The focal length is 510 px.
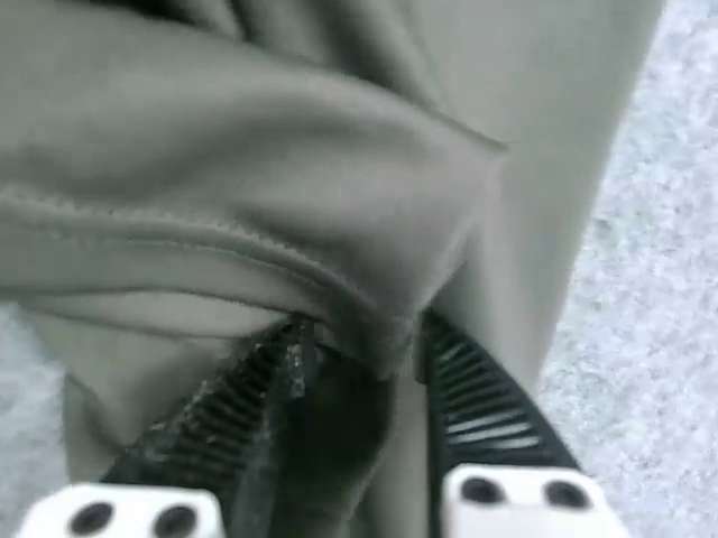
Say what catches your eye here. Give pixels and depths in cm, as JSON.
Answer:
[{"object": "olive shirt", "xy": [282, 147], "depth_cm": 11.2}]

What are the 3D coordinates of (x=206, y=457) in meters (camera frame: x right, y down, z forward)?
(-0.024, 0.033, 0.085)

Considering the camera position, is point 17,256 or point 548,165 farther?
point 548,165

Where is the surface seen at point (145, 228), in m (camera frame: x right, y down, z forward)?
(-0.045, -0.007, 0.112)

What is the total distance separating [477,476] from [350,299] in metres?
0.059

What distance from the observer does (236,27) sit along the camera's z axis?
111mm

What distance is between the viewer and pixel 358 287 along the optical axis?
0.417 feet

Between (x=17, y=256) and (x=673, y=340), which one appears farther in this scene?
(x=673, y=340)

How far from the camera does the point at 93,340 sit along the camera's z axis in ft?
0.397

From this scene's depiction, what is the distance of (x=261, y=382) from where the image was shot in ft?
0.346

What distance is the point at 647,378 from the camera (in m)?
0.187

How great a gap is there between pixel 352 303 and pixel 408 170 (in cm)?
3.6

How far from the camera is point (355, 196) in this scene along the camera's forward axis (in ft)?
0.384

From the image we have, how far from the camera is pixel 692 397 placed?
0.198m

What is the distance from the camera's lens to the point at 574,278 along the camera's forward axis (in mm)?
164

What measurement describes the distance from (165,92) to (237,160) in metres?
0.019

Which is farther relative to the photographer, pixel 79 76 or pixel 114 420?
pixel 114 420

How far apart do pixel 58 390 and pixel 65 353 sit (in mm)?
14
